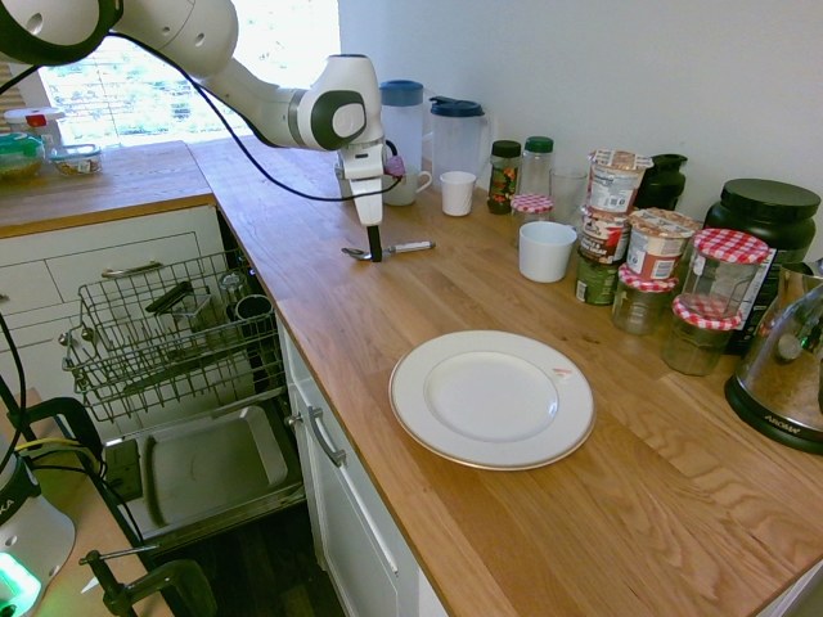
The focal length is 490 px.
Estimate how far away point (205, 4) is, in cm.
51.7
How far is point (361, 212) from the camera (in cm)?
81.6
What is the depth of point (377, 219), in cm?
82.4
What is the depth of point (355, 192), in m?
0.80
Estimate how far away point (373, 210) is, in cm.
81.5
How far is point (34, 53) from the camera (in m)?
0.39
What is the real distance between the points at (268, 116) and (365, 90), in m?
0.16
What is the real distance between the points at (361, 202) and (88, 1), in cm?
45.4
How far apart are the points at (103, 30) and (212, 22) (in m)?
0.14
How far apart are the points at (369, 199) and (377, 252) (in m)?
0.13
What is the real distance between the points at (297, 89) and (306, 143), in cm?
8.0
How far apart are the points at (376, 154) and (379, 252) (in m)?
0.18
